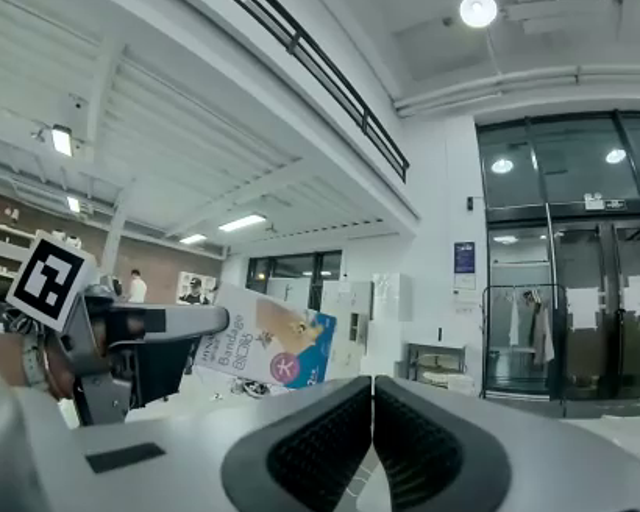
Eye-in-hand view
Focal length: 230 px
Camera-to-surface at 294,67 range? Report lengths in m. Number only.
1.54

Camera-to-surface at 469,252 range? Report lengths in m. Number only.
2.68

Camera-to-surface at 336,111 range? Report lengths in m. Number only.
1.87

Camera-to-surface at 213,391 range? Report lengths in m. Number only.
2.96

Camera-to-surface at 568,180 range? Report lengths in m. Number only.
2.11

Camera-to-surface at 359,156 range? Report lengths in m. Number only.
2.22

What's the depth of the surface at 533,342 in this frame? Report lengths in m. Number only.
2.00

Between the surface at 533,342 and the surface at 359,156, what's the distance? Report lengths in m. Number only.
2.98

